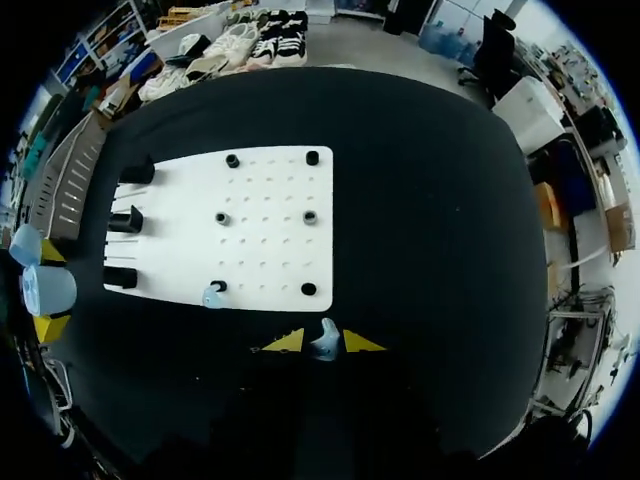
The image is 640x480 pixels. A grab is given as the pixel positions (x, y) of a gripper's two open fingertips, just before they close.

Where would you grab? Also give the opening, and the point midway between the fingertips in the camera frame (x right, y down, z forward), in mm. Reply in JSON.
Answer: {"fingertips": [[201, 284], [241, 304]], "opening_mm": 42, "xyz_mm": [-90, 37, 164]}

